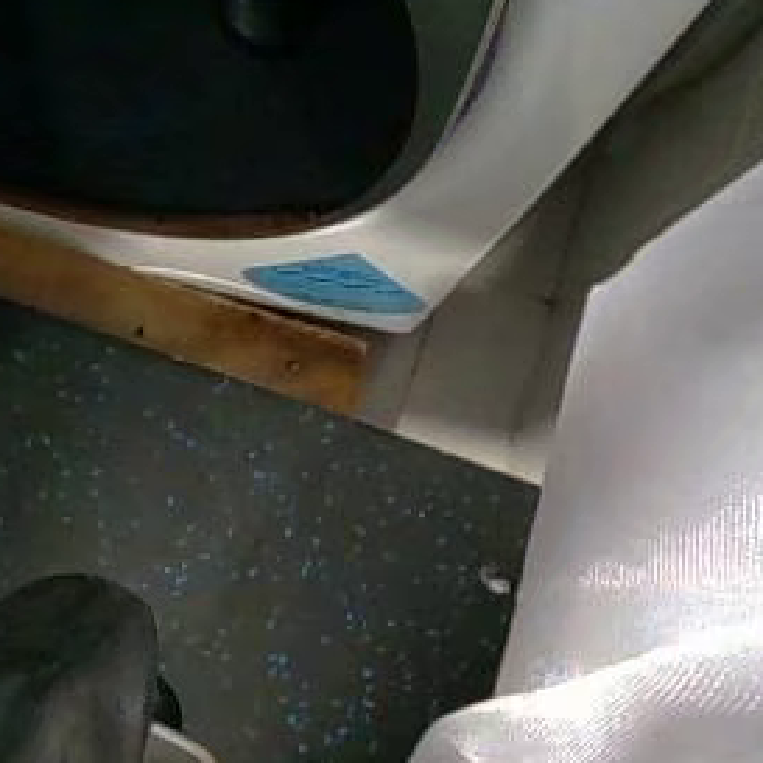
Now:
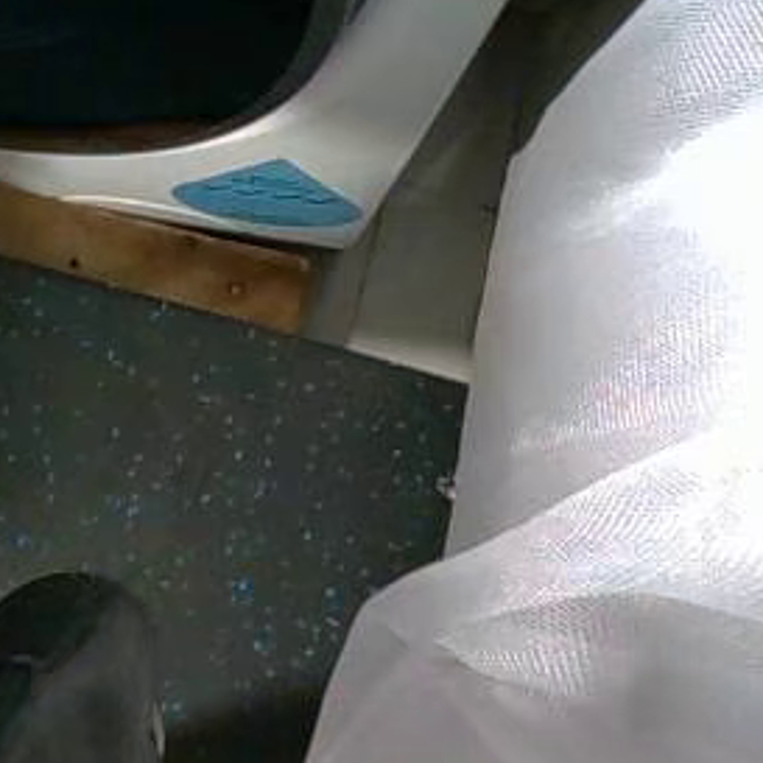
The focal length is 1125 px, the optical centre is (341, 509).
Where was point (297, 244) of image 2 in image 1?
[357, 326]
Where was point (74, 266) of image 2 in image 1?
[139, 335]
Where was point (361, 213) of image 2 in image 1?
[424, 306]
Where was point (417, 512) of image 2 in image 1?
[459, 601]
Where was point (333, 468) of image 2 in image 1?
[379, 550]
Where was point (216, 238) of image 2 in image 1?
[278, 316]
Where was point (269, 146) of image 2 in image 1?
[344, 242]
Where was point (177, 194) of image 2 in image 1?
[247, 275]
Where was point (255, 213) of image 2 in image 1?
[320, 297]
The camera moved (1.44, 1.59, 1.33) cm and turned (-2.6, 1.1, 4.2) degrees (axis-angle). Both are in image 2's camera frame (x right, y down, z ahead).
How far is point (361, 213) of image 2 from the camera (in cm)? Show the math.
In image 1: (424, 306)
Lens distortion: small
Corrected for the turn = (424, 306) rotated by (2.6, -1.1, -4.2) degrees = (386, 248)
Disparity in y = 248 - 213 = 35 px
Pixels from centre = 248 - 509 = -261 px
Depth = (focal length * move down - pixels from centre * move ahead) / disparity = (1125 * 1.59 - (-261) * 1.33) / 35 = (1788.75 - (-347.13)) / 35 = 2135.88 / 35 = 61.0 cm
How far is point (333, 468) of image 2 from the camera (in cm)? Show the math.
In image 1: (379, 550)
Lens distortion: small
Corrected for the turn = (379, 550) rotated by (2.6, -1.1, -4.2) degrees = (358, 497)
Disparity in y = 497 - 468 = 29 px
Pixels from centre = 497 - 509 = -12 px
Depth = (focal length * move down - pixels from centre * move ahead) / disparity = (1125 * 1.59 - (-12) * 1.33) / 29 = (1788.75 - (-15.96)) / 29 = 1804.71 / 29 = 62.2 cm
